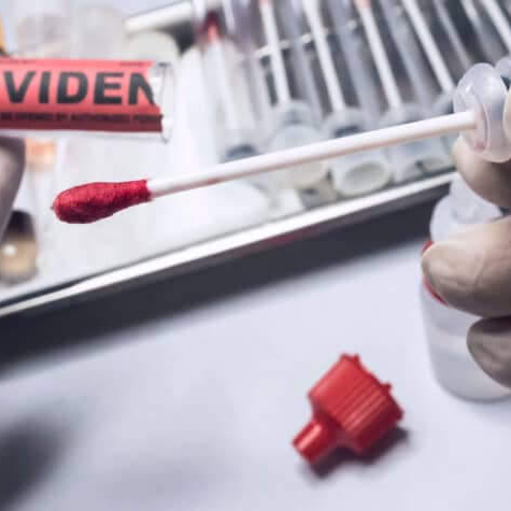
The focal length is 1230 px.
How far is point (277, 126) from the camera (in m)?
0.422
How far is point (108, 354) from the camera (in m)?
0.400
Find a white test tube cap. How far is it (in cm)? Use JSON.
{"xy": [496, 88], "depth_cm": 29.5}
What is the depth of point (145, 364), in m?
0.396
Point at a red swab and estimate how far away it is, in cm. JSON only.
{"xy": [244, 168], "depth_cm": 28.3}
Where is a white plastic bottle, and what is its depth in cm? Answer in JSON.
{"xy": [448, 317], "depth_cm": 36.2}
